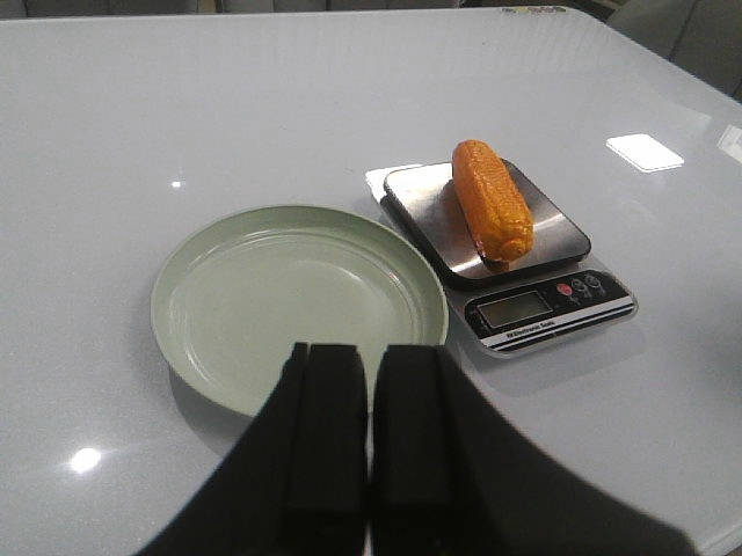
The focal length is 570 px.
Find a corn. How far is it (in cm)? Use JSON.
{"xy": [499, 217], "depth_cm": 40.8}
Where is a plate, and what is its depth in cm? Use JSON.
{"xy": [271, 278], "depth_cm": 42.6}
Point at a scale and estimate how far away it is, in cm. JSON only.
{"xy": [529, 304], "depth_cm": 42.1}
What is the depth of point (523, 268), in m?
0.430
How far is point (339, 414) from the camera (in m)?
0.091
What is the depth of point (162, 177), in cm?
51.3
